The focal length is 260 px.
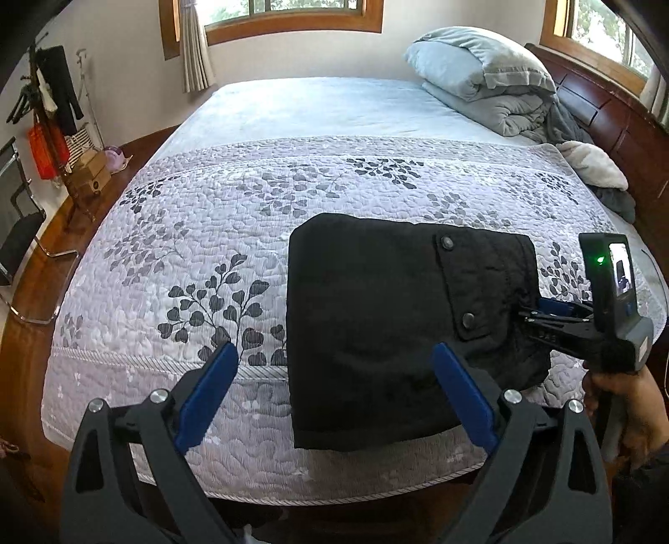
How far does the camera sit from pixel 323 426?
7.50 inches

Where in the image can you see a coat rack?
(46, 127)

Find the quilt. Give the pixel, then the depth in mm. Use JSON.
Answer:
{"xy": [200, 234], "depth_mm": 360}

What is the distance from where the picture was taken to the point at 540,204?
0.458 metres

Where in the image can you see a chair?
(16,226)

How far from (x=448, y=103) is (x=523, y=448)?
124.8cm

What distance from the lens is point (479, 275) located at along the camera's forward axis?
0.225m

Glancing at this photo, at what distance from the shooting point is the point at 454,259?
0.230 metres

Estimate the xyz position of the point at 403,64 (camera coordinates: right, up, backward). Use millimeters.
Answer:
(483, 1503, -1332)

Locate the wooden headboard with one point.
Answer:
[606, 112]

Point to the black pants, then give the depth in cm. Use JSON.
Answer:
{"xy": [376, 317], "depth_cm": 21.3}

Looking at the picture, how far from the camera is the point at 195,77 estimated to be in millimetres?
1146

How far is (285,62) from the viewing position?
1.290 metres

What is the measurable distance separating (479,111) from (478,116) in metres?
0.023

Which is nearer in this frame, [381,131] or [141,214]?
[141,214]

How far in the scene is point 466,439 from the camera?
0.677 ft

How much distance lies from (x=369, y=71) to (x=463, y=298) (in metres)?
1.866

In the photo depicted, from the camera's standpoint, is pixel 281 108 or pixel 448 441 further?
pixel 281 108

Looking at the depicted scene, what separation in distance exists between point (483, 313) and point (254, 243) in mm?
298

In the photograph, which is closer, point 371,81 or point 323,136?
point 323,136

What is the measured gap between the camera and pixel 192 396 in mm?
73

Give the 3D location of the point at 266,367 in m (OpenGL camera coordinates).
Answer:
(-0.072, -0.095, -0.248)
